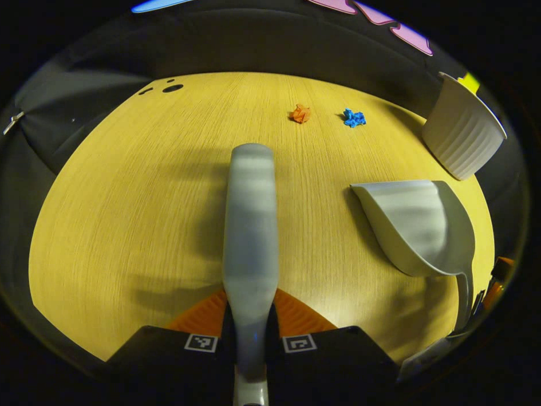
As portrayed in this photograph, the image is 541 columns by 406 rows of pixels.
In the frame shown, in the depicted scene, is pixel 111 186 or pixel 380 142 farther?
pixel 380 142

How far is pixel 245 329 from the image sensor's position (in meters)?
0.082

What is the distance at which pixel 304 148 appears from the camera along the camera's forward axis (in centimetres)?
22.4

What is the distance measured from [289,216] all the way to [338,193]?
0.066 meters

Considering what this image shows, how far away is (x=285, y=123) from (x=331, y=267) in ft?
0.730

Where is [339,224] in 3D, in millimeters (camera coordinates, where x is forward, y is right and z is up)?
(174, 70, -24)

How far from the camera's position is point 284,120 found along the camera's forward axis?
25.4cm

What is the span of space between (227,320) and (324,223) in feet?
0.427

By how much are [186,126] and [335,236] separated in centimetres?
25.2

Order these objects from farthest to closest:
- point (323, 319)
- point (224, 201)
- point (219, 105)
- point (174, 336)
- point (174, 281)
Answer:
point (219, 105)
point (224, 201)
point (174, 281)
point (323, 319)
point (174, 336)

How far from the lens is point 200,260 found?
0.458ft

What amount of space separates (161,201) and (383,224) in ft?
0.731

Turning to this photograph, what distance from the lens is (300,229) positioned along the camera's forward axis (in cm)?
16.7

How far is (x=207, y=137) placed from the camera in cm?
21.6

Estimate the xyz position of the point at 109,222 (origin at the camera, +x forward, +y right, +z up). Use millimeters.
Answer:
(139, -171, -23)

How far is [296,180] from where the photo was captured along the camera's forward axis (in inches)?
7.71

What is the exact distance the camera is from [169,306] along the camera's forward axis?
11.3 centimetres

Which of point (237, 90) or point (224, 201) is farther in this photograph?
point (237, 90)

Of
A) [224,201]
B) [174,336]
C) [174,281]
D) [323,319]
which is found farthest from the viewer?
[224,201]

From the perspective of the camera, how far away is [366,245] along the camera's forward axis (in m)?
0.166

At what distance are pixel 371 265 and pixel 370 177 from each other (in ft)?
0.414

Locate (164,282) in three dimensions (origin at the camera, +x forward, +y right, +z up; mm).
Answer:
(124, -88, -77)
